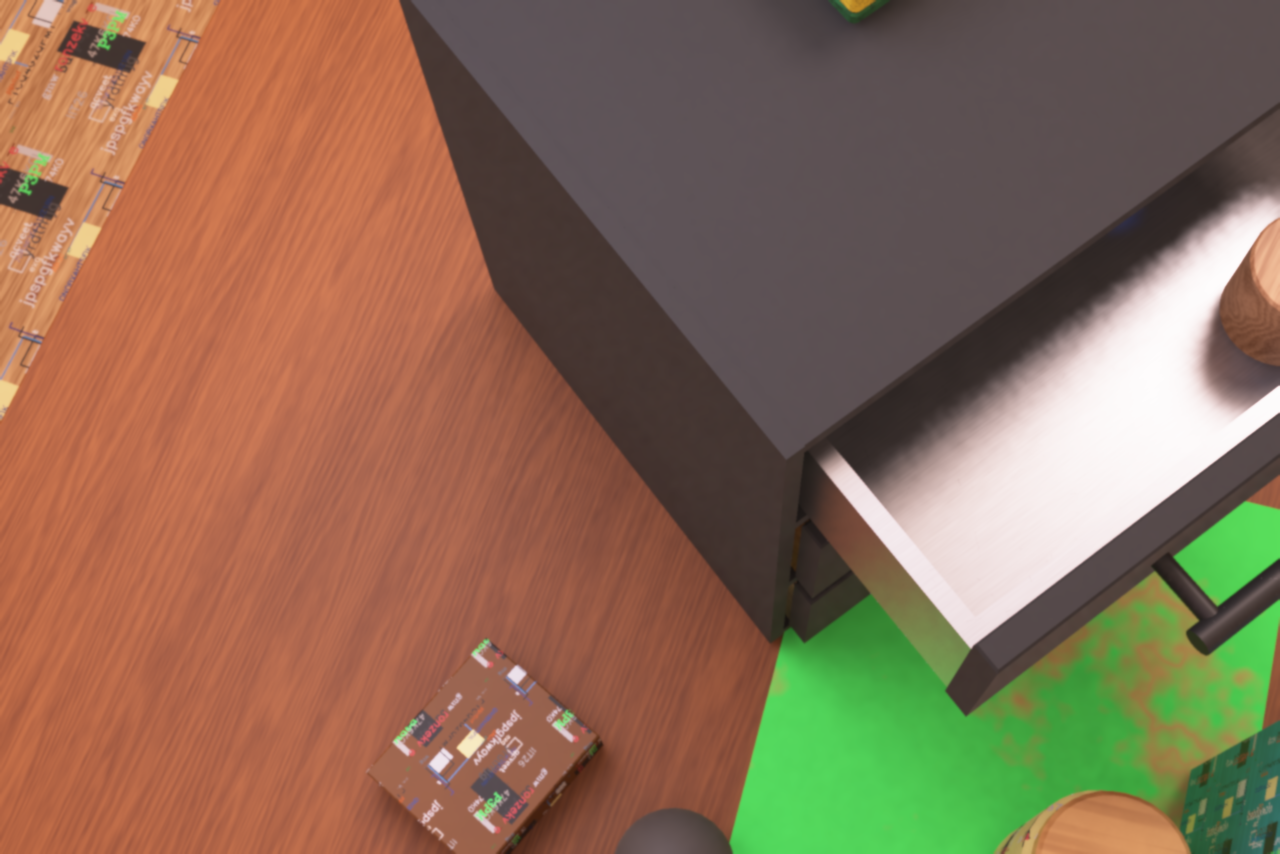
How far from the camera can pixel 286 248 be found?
90.0 centimetres

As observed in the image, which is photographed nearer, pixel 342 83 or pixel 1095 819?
pixel 1095 819

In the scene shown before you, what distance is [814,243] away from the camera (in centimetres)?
57.1

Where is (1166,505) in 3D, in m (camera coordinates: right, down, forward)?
(0.174, 0.026, 0.542)

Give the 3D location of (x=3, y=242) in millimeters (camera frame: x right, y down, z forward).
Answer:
(-770, -223, 1981)

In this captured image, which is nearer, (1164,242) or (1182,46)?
(1182,46)

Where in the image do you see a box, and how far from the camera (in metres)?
[486,756], 0.768 metres

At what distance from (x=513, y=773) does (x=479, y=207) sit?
0.868 ft

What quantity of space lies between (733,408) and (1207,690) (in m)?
0.354

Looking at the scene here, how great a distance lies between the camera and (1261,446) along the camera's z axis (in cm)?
54.8

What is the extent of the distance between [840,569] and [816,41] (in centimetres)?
22.6

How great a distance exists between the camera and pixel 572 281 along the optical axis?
67.7 cm

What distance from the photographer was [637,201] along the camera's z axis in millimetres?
581

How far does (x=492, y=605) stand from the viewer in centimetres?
82.4

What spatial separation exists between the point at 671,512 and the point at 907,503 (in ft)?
0.701

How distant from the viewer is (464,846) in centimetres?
75.5

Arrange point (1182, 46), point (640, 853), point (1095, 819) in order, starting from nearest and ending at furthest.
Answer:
1. point (1182, 46)
2. point (1095, 819)
3. point (640, 853)

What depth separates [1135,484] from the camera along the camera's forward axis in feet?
2.054
